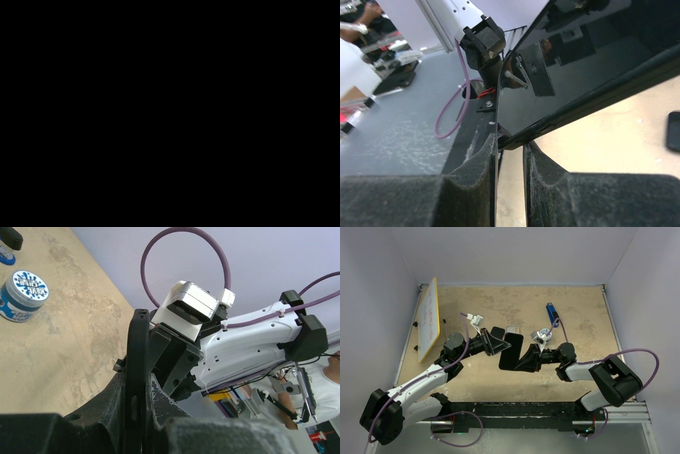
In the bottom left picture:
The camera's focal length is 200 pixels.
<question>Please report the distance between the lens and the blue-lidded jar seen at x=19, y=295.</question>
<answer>0.316 metres</answer>
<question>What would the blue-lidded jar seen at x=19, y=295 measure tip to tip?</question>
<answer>0.090 metres</answer>
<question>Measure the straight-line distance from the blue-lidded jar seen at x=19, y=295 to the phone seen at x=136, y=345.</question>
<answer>0.288 metres</answer>
